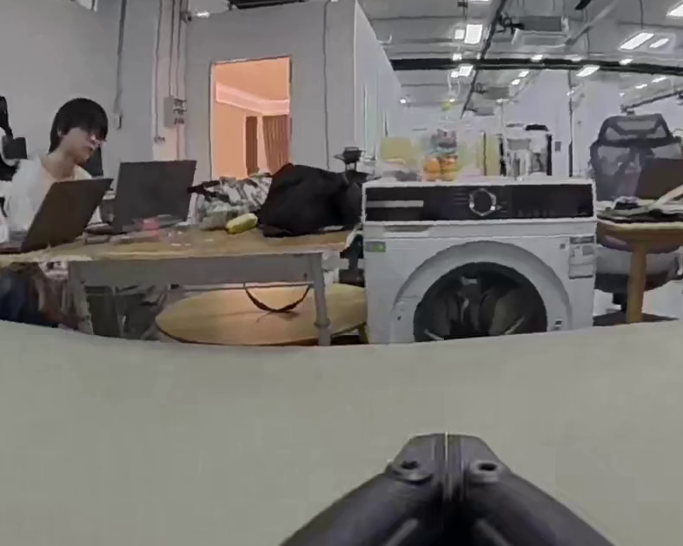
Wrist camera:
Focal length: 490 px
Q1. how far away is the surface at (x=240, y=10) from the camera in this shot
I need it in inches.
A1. 229.4 inches

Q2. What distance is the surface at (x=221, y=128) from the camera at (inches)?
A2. 254.8 inches

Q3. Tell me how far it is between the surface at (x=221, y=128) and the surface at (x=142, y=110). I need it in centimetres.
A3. 116.3 centimetres

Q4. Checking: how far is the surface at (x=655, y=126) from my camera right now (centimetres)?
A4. 191.3 centimetres

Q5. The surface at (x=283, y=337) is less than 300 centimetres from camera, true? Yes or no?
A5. yes

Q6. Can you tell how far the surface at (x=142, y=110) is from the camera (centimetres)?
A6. 566.6 centimetres

